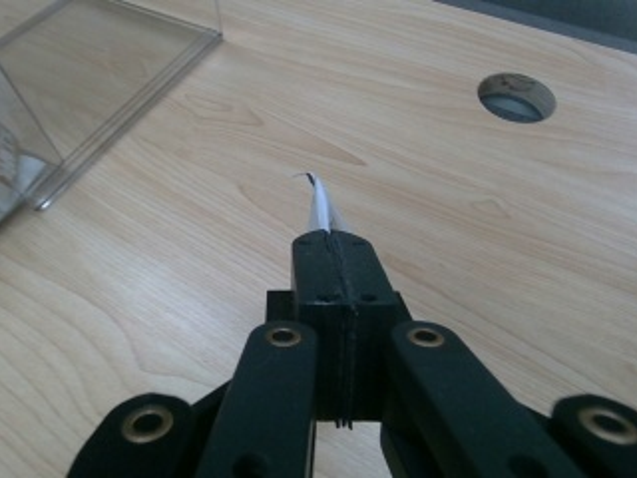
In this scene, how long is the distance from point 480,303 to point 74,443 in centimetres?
19.2

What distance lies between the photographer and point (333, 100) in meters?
0.288

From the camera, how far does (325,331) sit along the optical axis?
8.3 centimetres

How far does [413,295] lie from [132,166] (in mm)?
178

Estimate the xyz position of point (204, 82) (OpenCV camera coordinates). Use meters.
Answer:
(-0.080, -0.108, 0.295)

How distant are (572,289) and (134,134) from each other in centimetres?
26.2

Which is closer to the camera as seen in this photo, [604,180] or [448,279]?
[448,279]

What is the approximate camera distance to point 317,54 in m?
0.313

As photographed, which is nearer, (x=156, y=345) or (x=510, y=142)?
(x=156, y=345)

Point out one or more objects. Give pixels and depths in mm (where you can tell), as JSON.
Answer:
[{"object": "box", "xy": [116, 60], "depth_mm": 306}, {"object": "thin white paper sachet", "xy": [317, 204]}]

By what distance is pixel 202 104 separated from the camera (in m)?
0.283

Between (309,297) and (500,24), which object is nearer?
(309,297)

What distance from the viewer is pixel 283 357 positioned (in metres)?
0.068

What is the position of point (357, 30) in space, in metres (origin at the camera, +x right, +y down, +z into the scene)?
(0.029, -0.157, 0.329)

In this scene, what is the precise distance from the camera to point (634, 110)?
0.287 metres

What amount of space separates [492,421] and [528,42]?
0.342 meters

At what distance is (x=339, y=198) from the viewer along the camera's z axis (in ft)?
0.803

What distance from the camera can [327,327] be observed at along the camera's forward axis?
82 millimetres
